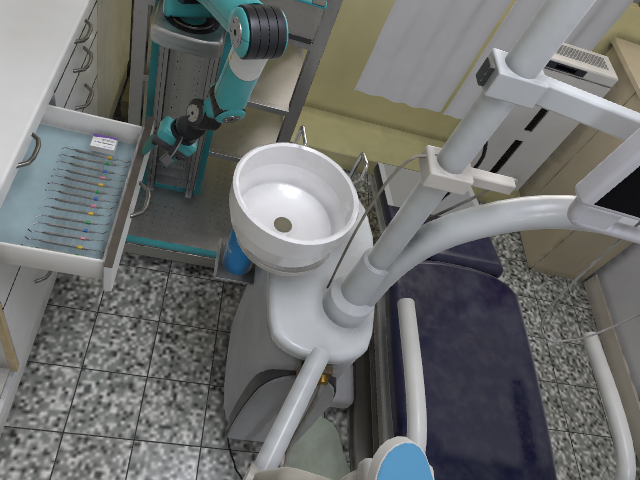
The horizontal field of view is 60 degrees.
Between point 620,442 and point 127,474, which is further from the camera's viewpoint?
point 127,474

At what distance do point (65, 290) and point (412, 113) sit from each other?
173.9 cm

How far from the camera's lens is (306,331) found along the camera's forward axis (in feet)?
4.294

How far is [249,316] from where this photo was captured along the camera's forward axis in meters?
1.585

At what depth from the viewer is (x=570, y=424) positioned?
2.224 metres

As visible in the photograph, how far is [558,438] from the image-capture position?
2.169 metres

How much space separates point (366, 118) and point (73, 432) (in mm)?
1865

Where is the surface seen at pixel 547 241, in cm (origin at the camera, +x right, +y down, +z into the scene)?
(103.6, 0.7, 253.2)

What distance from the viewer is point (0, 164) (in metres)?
1.109

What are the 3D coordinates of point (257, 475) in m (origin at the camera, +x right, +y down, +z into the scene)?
(-0.123, 0.465, 1.097)

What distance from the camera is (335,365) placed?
1.341 meters

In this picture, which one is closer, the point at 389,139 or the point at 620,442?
the point at 620,442

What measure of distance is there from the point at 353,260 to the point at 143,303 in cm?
87.7

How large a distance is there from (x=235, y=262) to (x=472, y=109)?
0.889 meters

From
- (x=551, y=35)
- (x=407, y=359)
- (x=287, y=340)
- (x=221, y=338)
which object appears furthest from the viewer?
(x=221, y=338)

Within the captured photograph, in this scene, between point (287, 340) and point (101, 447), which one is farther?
point (101, 447)

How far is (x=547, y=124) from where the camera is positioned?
7.916 feet

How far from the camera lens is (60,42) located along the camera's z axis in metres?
1.351

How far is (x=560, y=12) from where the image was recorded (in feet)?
2.349

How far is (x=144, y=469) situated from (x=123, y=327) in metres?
0.472

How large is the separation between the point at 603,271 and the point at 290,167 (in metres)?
1.934

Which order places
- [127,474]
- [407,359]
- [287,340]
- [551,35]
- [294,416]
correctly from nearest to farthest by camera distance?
[551,35] → [294,416] → [287,340] → [407,359] → [127,474]

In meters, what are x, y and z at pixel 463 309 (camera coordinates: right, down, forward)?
(0.463, 0.224, 1.795)
